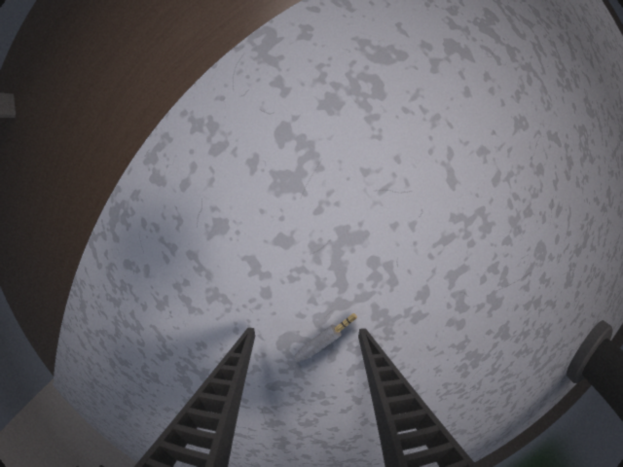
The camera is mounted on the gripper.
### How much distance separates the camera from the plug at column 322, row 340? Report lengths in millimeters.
120

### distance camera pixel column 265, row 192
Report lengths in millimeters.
110

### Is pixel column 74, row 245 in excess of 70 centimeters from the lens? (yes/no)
Yes.

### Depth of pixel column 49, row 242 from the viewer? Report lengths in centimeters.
94.3

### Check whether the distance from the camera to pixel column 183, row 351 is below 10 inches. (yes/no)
Yes.

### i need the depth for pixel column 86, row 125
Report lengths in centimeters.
75.7

